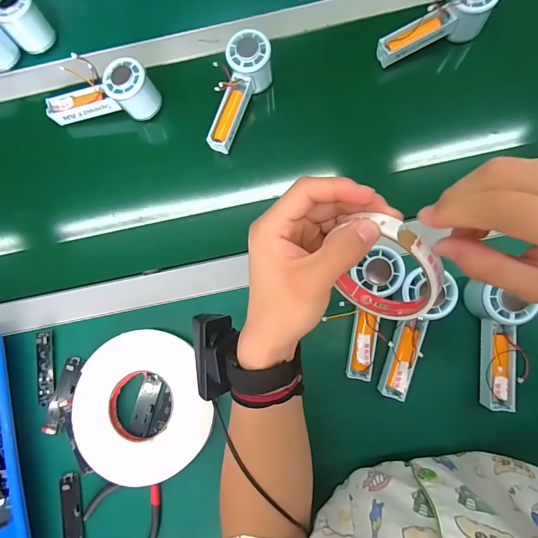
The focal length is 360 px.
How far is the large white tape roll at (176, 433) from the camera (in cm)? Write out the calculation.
Edge pixels: (142, 330), (142, 487)
Actual span ≈ 18.8 cm
Span in the image = 487 - 330 = 157 px
Depth = focal length · actual span / span in the image = 360 · 18.8 / 157 = 43.1 cm
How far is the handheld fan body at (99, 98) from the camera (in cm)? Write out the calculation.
Edge pixels: (45, 103), (161, 96)
Actual span ≈ 16.3 cm
Span in the image = √((161 - 45)² + (103 - 96)²) = 116 px
Depth = focal length · actual span / span in the image = 360 · 16.3 / 116 = 50.6 cm
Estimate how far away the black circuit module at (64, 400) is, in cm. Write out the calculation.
Edge pixels: (78, 357), (47, 435)
Actual span ≈ 10.4 cm
Span in the image = √((78 - 47)² + (435 - 357)²) = 84 px
Depth = focal length · actual span / span in the image = 360 · 10.4 / 84 = 44.6 cm
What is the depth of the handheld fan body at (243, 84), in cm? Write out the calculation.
Edge pixels: (257, 30), (223, 154)
Actual span ≈ 17.4 cm
Span in the image = √((257 - 223)² + (154 - 30)²) = 129 px
Depth = focal length · actual span / span in the image = 360 · 17.4 / 129 = 48.6 cm
